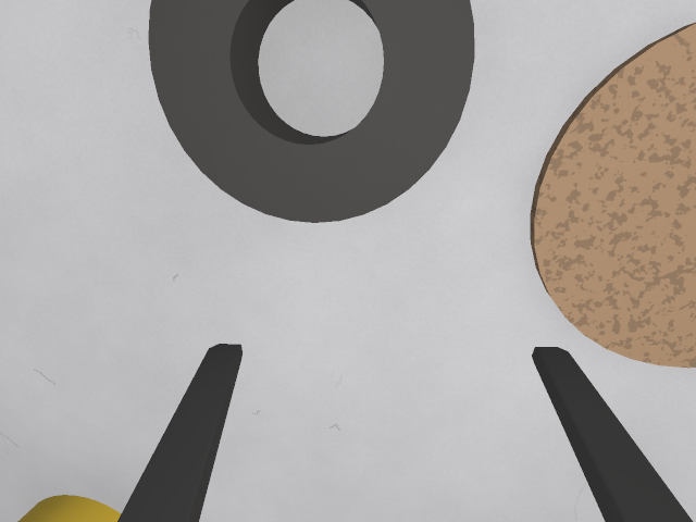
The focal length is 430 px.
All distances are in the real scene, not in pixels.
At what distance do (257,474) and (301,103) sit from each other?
0.129 m

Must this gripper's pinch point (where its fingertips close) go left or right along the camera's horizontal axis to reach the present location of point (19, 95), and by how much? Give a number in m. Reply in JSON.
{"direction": "left", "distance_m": 0.099}

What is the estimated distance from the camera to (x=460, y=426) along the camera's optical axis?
0.140m

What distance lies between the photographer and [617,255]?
4.33 inches

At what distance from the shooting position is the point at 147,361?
0.146 meters

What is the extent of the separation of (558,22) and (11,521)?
0.879 ft

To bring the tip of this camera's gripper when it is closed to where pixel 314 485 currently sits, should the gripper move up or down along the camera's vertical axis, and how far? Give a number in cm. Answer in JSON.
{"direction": "down", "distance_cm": 6.0}

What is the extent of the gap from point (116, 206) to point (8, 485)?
14.0 centimetres

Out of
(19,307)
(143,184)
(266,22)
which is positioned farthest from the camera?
(19,307)

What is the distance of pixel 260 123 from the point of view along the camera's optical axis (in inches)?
3.75

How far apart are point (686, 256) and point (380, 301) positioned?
0.258 feet

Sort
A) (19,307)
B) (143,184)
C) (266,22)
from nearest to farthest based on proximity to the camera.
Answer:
(266,22)
(143,184)
(19,307)

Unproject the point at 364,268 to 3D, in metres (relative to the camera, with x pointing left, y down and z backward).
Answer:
(-0.005, 0.002, -0.124)

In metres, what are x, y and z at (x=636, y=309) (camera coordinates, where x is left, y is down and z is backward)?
(-0.076, 0.013, -0.115)

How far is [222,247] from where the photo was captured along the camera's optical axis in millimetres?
127

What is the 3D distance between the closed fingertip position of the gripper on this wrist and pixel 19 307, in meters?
0.126

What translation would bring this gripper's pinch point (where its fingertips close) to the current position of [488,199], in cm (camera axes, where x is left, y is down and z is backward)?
(-2.7, -3.7, -1.1)

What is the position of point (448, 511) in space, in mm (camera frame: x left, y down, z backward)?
(-36, 89, -154)

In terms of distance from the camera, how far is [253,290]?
5.16 inches

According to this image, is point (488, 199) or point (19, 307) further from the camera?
point (19, 307)

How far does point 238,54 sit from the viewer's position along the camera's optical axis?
0.094 metres

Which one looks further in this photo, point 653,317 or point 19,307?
point 19,307

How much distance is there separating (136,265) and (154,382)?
4.3 centimetres

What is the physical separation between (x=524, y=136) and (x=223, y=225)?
84 millimetres

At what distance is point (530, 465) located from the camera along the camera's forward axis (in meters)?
0.142

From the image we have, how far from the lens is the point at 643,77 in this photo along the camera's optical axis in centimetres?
9.5
